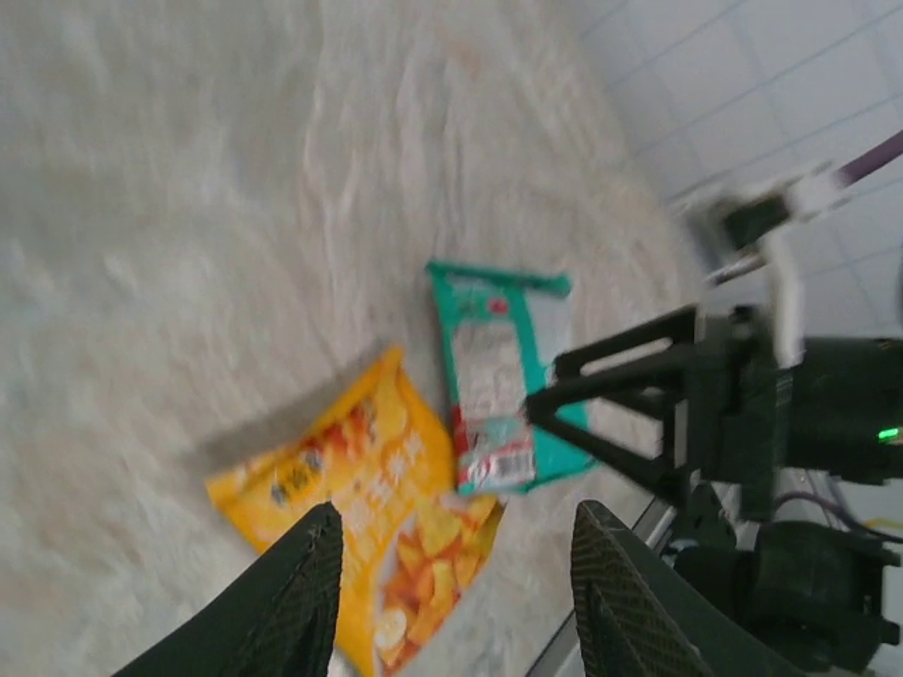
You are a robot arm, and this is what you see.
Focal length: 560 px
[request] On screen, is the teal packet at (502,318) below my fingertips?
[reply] no
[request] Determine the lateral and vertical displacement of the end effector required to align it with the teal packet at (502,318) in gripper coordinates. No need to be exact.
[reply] right: 1 in; down: 3 in
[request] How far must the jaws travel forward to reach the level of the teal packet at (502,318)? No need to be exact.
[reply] 10 in
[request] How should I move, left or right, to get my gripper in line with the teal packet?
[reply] right
